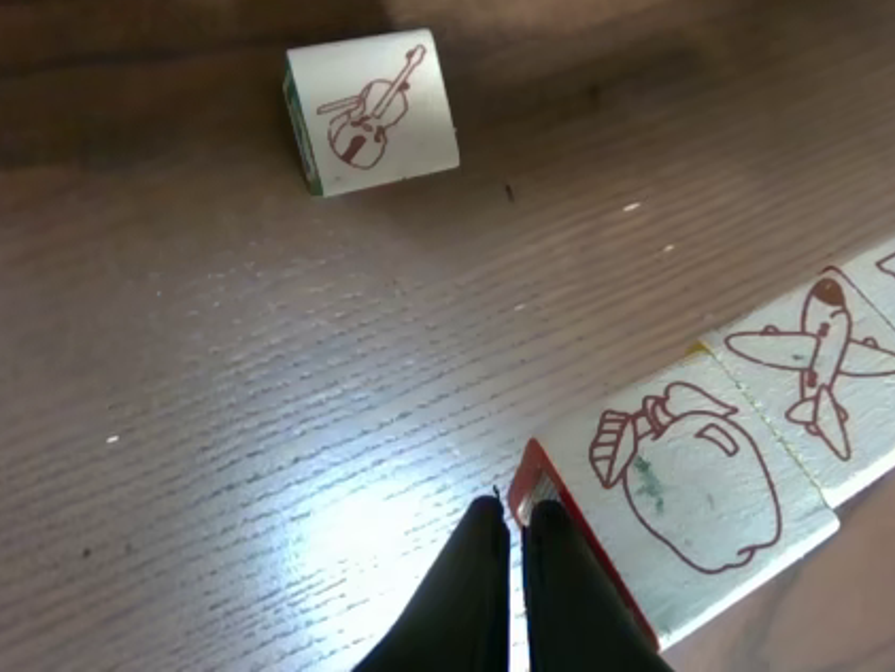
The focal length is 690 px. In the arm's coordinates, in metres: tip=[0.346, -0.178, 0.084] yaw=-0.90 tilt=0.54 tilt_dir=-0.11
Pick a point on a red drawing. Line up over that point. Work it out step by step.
Red drawing: pixel (672, 451)
Spot straight below the gripper: (376, 392)
Gap right in the picture ≈ 0.018 m
Gap up in the picture ≈ 0.013 m (measured in the arm's xy plane; from this camera angle, the point appears below the landing spot)
Picture right, in the arm's axes = (cos(yaw), sin(yaw)) = (cos(-0.90), sin(-0.90)) = (0.622, -0.783)
Picture up, in the arm's axes = (-sin(yaw), cos(yaw)) = (0.783, 0.622)
Move = gap right · picture right + gap up · picture up = 0.018 · (0.622, -0.783) + 0.013 · (0.783, 0.622) = (0.021, -0.006) m
Goal = tip + move = (0.346, -0.178) + (0.021, -0.006) = (0.367, -0.184) m
Distance to move = √(0.021² + (-0.006)²) = 0.022 m
Lined up before the move (within 0.02 m)? 0.022 ≥ 0.02, so no
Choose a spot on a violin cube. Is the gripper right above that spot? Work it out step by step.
Violin cube: pixel (366, 96)
Spot straight below the gripper: (376, 392)
Gap right in the picture ≈ -0.008 m
Gap up in the picture ≈ 0.069 m
Picture right, in the arm's axes = (cos(yaw), sin(yaw)) = (cos(-0.90), sin(-0.90)) = (0.622, -0.783)
Picture up, in the arm's axes = (-sin(yaw), cos(yaw)) = (0.783, 0.622)
Move = gap right · picture right + gap up · picture up = -0.008 · (0.622, -0.783) + 0.069 · (0.783, 0.622) = (0.049, 0.049) m
Goal = tip + move = (0.346, -0.178) + (0.049, 0.049) = (0.395, -0.129) m
Distance to move = √(0.049² + 0.049²) = 0.069 m
Lined up (within 0.02 m)? 0.069 ≥ 0.02, so no
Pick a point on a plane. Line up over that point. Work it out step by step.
Plane: pixel (819, 351)
Spot straight below the gripper: (376, 392)
Gap right in the picture ≈ 0.045 m
Gap up in the picture ≈ 0.024 m
Picture right, in the arm's axes = (cos(yaw), sin(yaw)) = (cos(-0.90), sin(-0.90)) = (0.622, -0.783)
Picture up, in the arm's axes = (-sin(yaw), cos(yaw)) = (0.783, 0.622)
Move = gap right · picture right + gap up · picture up = 0.045 · (0.622, -0.783) + 0.024 · (0.783, 0.622) = (0.047, -0.020) m
Goal = tip + move = (0.346, -0.178) + (0.047, -0.020) = (0.393, -0.198) m
Distance to move = √(0.047² + (-0.020)²) = 0.051 m
Lined up before the move (within 0.02 m)? 0.051 ≥ 0.02, so no
